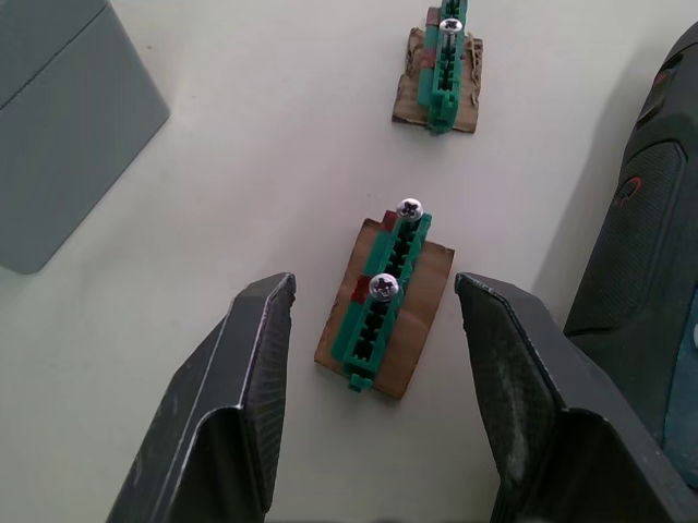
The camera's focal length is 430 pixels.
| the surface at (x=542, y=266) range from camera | 11.3 cm |
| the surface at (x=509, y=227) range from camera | 11.8 cm |
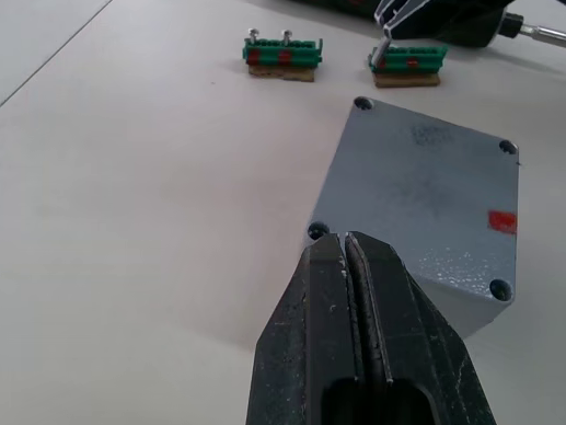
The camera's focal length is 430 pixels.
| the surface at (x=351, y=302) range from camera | 7.0 cm |
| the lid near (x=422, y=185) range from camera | 15.3 cm |
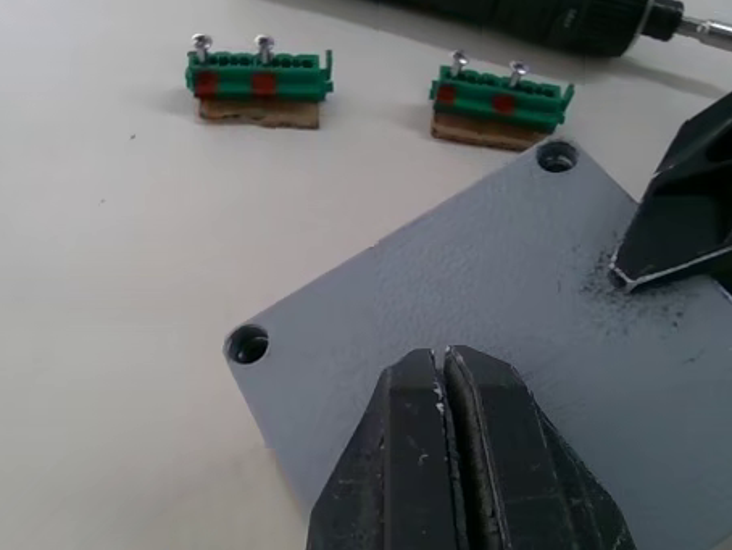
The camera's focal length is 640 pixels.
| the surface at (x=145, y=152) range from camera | 20.8 cm |
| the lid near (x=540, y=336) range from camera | 10.7 cm |
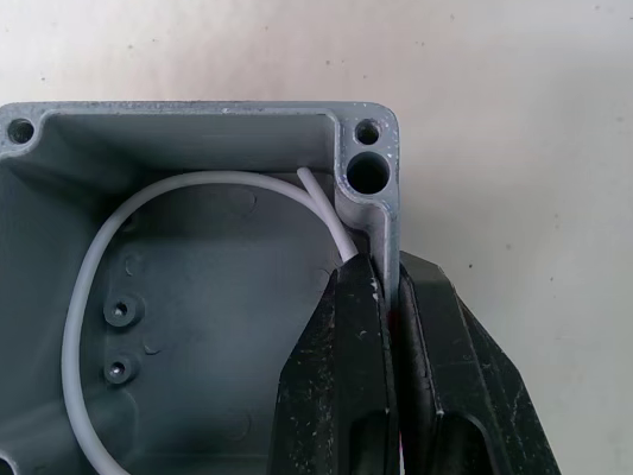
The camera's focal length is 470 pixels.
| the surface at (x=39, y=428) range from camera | 8.8 cm |
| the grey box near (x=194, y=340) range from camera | 10.9 cm |
